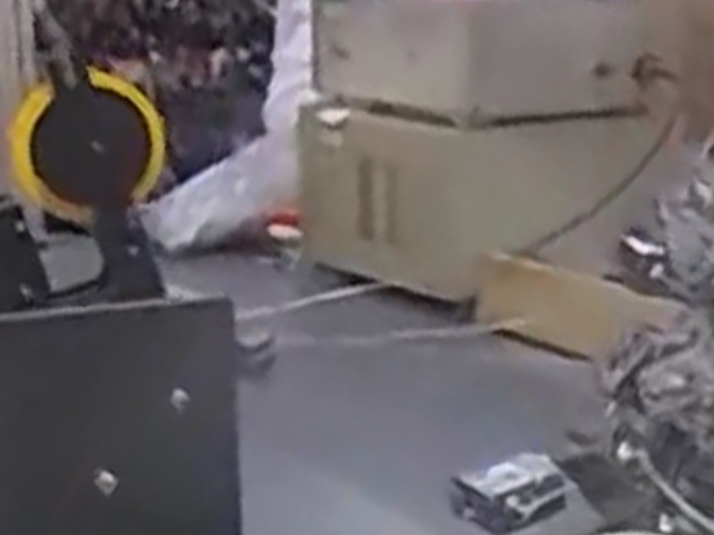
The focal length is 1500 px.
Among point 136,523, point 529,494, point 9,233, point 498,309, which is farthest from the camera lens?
point 498,309

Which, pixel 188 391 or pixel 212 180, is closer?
pixel 188 391

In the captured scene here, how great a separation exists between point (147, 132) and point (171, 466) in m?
0.45

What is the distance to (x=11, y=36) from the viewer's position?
1583mm

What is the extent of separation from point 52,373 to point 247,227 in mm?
1100

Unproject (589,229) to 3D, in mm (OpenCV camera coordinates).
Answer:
(197, -33, 1262)

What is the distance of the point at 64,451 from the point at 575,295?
0.70 meters

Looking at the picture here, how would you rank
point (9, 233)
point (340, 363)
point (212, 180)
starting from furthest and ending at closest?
point (212, 180)
point (340, 363)
point (9, 233)

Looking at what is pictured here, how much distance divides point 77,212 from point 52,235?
0.02m

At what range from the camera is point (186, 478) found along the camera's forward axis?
1.942 ft

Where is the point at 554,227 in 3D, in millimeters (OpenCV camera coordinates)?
(173, -35, 1306)

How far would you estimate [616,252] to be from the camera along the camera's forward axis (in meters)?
1.21

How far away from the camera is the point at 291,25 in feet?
6.66

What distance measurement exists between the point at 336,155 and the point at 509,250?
0.757 feet

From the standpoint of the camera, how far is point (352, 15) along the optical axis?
57.32 inches

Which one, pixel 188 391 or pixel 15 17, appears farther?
pixel 15 17

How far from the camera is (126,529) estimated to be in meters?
0.58

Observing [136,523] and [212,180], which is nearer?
[136,523]

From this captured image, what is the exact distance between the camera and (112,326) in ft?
1.93

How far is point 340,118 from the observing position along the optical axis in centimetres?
146.9

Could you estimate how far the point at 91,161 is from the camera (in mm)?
996

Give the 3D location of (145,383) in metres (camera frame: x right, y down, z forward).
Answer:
(-0.082, 0.045, 0.590)

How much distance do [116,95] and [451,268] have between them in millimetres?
471
